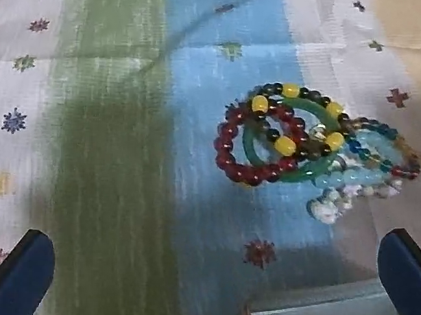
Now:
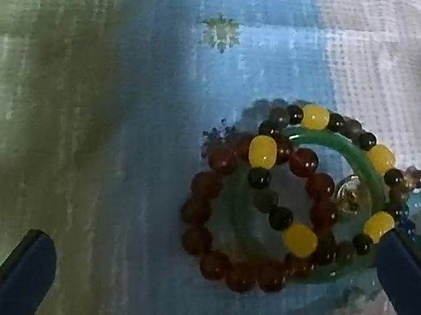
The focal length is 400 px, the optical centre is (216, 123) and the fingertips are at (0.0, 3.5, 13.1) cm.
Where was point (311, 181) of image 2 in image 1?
[290, 121]
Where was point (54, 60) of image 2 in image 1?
[130, 71]
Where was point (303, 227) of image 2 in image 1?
[286, 137]
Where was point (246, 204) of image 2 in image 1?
[252, 138]
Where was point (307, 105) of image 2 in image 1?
[285, 84]
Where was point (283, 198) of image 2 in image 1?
[273, 125]
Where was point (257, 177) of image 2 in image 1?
[257, 116]
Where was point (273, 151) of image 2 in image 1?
[265, 103]
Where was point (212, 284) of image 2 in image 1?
[237, 185]
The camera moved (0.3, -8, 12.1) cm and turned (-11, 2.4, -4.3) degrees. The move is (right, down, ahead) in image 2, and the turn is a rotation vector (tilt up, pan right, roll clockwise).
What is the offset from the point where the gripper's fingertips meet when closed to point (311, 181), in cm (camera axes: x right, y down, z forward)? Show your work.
Match in image 1: (290, 121)
Lens distortion: small
Without the rotation = (290, 121) rotated by (11, -2.4, 4.3) degrees = (277, 49)
Shift in y = 49 - 181 = -132 px
Pixels from centre = 49 - 123 = -74 px
Depth = (focal length * move down - pixels from centre * move ahead) / shift = (400 * (-8) - (-74) * 12.1) / (-132) = (-3200 - (-895.4)) / (-132) = -2304.6 / (-132) = 17.5 cm
Right of the camera = (x - centre x) * depth / focal length = (311 - 216) * 17.5 / 400 = 4.2 cm
Down from the camera = (y - centre y) * depth / focal length = (181 - 123) * 17.5 / 400 = 2.5 cm
Offset = (right, down, depth) - fingertips = (4.2, 2.5, 17.5) - (0.0, 3.5, 13.1) = (4.2, -1.0, 4.4) cm
Would closing now pinch that exact spot? no
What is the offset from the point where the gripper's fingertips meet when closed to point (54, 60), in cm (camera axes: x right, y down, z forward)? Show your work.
Match in image 1: (130, 71)
Lens distortion: noticeable, but triangulation still works here
Without the rotation = (130, 71) rotated by (11, -2.4, 4.3) degrees = (115, -18)
Shift in y = -18 - 60 = -78 px
Pixels from centre = -18 - 123 = -141 px
Depth = (focal length * move down - pixels from centre * move ahead) / shift = (400 * (-8) - (-141) * 12.1) / (-78) = (-3200 - (-1706.1)) / (-78) = -1493.9 / (-78) = 19.2 cm
Right of the camera ≈ -8.3 cm
Down from the camera ≈ -3.2 cm
Offset = (right, down, depth) - fingertips = (-8.3, -3.2, 19.2) - (0.0, 3.5, 13.1) = (-8.3, -6.7, 6.1) cm
Would closing now pinch that exact spot? no
